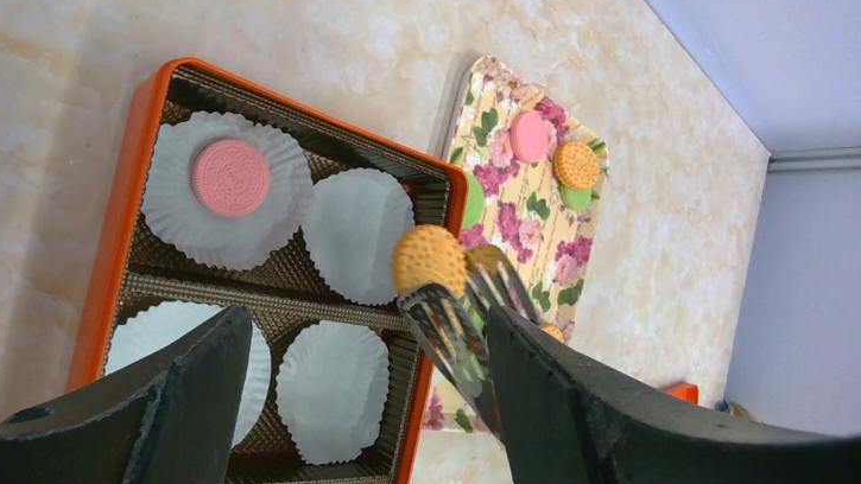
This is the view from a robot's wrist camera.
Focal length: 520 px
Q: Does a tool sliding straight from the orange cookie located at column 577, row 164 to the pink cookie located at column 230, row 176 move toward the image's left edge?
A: yes
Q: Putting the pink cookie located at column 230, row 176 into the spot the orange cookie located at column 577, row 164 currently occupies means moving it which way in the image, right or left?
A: right
